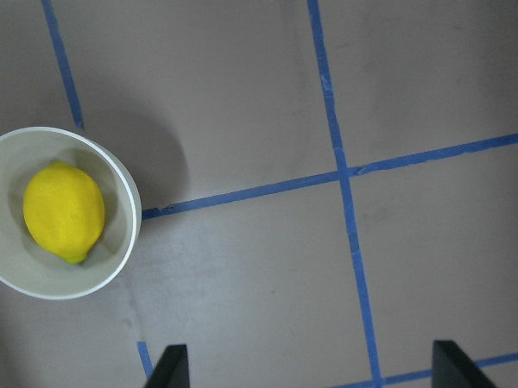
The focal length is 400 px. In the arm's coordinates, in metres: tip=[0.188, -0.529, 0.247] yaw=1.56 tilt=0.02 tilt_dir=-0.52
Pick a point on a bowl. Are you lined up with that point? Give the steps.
Bowl: at (31, 271)
Going straight down, the gripper lands at: (292, 231)
Error right in the image ≈ -0.244 m
Error up in the image ≈ -0.024 m
Image right, in the arm's axes = (cos(yaw), sin(yaw)) = (cos(1.56), sin(1.56)) = (0.011, 1.000)
Image up, in the arm's axes = (-sin(yaw), cos(yaw)) = (-1.000, 0.011)
Move = error right × image right + error up × image up = -0.244 × (0.011, 1.000) + (-0.024) × (-1.000, 0.011) = (0.021, -0.244) m
New position = tip + move = (0.188, -0.529) + (0.021, -0.244) = (0.209, -0.773) m
Length of the move = √(0.021² + (-0.244)²) = 0.245 m
Lined up (within 0.02 m)? 0.245 ≥ 0.02, so no
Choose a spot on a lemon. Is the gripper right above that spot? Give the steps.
Lemon: at (64, 210)
Going straight down, the gripper lands at: (292, 231)
Error right in the image ≈ -0.200 m
Error up in the image ≈ 0.035 m
Image right, in the arm's axes = (cos(yaw), sin(yaw)) = (cos(1.56), sin(1.56)) = (0.011, 1.000)
Image up, in the arm's axes = (-sin(yaw), cos(yaw)) = (-1.000, 0.011)
Move = error right × image right + error up × image up = -0.200 × (0.011, 1.000) + 0.035 × (-1.000, 0.011) = (-0.037, -0.200) m
New position = tip + move = (0.188, -0.529) + (-0.037, -0.200) = (0.151, -0.729) m
Length of the move = √((-0.037)² + (-0.200)²) = 0.203 m
Lined up (within 0.02 m)? 0.203 ≥ 0.02, so no
